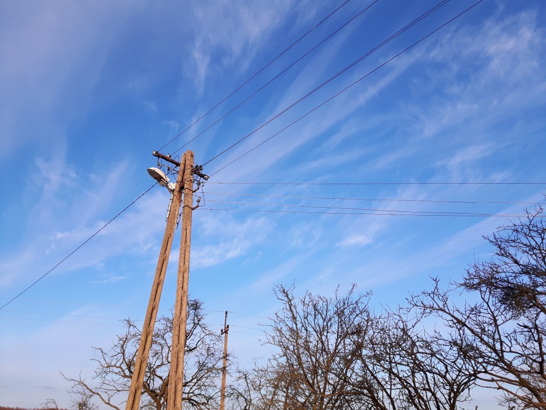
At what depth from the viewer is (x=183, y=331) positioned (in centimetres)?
875

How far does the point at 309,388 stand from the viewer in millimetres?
11250

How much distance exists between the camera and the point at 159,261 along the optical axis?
9953 mm

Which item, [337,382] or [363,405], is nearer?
[363,405]

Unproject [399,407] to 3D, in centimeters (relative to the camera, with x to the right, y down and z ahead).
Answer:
(267, 427, 839)

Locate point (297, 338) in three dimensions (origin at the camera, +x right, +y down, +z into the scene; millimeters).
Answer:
(761, 4187, 12477)

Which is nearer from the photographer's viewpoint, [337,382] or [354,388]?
[354,388]

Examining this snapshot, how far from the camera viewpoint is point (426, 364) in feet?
26.2

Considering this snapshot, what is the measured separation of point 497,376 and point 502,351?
67 centimetres

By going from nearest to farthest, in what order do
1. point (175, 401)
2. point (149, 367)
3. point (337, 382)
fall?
1. point (175, 401)
2. point (337, 382)
3. point (149, 367)

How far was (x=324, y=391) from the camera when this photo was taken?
36.5 ft

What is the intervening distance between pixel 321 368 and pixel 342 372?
0.61m

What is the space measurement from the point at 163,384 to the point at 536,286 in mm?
15334

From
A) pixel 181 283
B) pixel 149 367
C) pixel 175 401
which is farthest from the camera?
pixel 149 367

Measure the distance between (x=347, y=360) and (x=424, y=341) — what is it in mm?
3265

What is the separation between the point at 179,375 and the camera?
324 inches

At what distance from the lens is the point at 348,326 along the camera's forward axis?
12281 millimetres

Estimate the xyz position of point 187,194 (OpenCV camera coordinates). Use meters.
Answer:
(-2.31, -0.30, 10.79)

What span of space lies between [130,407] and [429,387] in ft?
20.0

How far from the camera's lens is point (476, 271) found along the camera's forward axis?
9242 millimetres

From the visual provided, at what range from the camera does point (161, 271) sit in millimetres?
9828

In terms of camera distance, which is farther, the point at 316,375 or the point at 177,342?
the point at 316,375

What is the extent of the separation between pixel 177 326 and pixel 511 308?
7.20 meters
